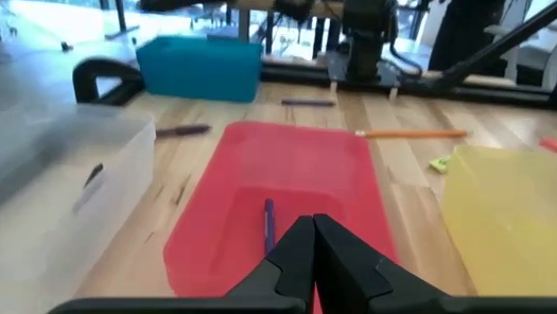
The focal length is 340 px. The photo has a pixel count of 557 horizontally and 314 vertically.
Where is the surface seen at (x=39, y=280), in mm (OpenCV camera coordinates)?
(-134, 70, 189)

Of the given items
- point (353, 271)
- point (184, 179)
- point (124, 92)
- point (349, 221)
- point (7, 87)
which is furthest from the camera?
point (7, 87)

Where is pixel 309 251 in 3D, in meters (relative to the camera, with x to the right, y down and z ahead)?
(0.007, 0.022, 0.077)

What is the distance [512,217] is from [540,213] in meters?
0.025

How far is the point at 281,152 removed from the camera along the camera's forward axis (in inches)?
13.09

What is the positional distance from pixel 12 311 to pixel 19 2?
5.334 metres

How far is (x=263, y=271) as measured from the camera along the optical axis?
6.8cm

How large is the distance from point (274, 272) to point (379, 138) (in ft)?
1.413

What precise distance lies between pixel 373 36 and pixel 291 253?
0.584 m

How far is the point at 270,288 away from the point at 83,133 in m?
0.341

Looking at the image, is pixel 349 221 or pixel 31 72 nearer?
pixel 349 221

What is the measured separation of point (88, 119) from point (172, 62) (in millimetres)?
197

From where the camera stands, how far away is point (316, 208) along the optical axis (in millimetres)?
325

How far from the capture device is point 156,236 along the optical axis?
0.277 metres

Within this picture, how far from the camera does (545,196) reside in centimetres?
32.6

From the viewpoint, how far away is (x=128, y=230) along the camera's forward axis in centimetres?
27.9

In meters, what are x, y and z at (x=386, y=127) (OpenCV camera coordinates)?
(0.159, -0.043, 0.506)

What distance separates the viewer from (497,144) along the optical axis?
484mm

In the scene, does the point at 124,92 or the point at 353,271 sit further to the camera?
the point at 124,92

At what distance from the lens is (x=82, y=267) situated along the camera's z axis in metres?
0.226

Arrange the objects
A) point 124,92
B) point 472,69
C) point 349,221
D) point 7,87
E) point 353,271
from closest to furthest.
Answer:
point 353,271
point 349,221
point 124,92
point 472,69
point 7,87

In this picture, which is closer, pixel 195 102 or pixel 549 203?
pixel 549 203

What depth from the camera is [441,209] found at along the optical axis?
329 millimetres
